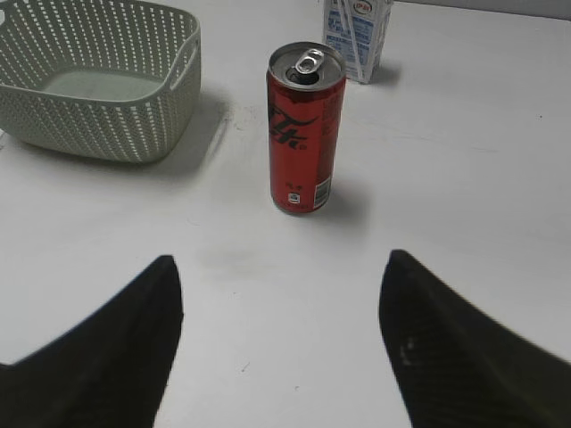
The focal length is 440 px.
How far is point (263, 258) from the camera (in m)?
0.367
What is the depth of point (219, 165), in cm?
43.3
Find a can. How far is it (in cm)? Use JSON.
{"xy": [306, 70], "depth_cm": 28.9}
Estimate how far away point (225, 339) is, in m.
0.324
